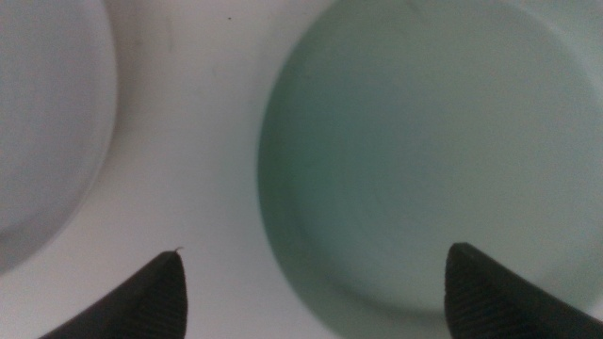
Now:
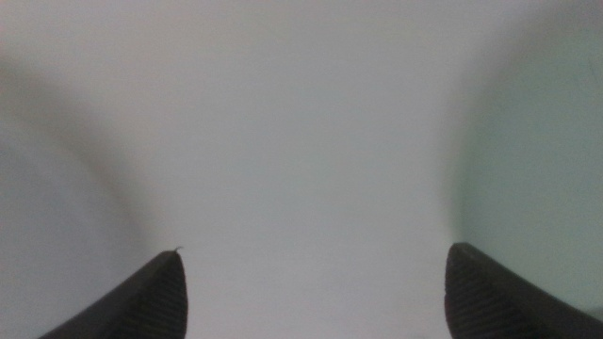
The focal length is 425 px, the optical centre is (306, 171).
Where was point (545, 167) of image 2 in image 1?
out of view
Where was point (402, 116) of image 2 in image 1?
out of view
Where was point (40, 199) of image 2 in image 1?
out of view
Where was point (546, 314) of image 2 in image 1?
on the gripper
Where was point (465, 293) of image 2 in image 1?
on the gripper
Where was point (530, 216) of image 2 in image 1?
out of view
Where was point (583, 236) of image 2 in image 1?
out of view
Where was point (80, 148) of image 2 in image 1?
out of view
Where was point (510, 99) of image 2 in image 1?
out of view
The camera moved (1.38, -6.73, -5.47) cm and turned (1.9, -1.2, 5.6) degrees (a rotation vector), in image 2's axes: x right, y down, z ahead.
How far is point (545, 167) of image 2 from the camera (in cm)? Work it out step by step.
Same point in image 1: out of view, so can't triangulate
Estimated depth: about 24.3 cm
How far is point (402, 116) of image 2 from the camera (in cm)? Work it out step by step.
Same point in image 1: out of view, so can't triangulate
Estimated depth: about 23.8 cm
